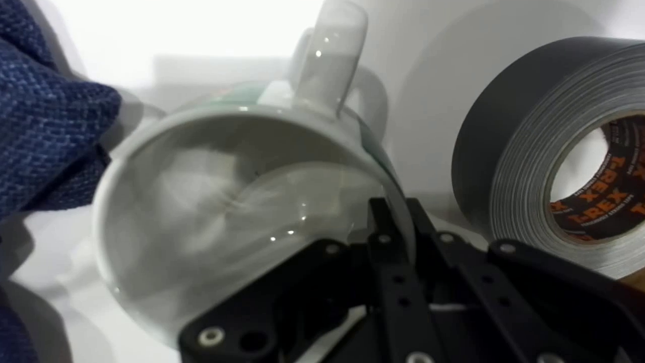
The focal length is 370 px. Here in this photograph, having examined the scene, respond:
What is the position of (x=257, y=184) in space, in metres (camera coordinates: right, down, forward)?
(-0.035, 0.001, 0.191)

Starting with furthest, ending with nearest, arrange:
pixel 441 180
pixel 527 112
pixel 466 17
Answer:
pixel 441 180 → pixel 466 17 → pixel 527 112

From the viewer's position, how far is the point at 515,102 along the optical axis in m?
0.193

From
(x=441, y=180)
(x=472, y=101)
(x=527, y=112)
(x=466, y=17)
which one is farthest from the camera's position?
(x=441, y=180)

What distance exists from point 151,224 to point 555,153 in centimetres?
19.6

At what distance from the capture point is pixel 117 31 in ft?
0.606

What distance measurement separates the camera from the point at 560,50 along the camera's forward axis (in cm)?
20.0

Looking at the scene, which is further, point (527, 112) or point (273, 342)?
point (527, 112)

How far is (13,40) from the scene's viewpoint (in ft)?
0.533

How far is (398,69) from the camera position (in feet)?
0.691

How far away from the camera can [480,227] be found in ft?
0.738

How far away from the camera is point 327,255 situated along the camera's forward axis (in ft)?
0.380

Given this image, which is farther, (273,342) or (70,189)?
(70,189)

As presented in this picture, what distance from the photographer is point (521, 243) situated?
0.399 feet

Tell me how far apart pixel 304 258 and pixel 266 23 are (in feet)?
0.436

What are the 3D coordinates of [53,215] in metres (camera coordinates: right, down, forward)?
(-0.159, 0.019, 0.217)

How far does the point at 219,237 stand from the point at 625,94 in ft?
0.688

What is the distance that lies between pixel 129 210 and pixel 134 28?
100 millimetres

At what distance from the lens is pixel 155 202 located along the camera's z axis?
15.4 cm

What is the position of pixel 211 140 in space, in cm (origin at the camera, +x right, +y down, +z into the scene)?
(-5.3, -2.0, 17.0)

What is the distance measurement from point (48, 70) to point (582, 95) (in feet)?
0.787

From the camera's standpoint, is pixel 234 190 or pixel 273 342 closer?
pixel 273 342

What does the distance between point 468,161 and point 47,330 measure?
29.7cm
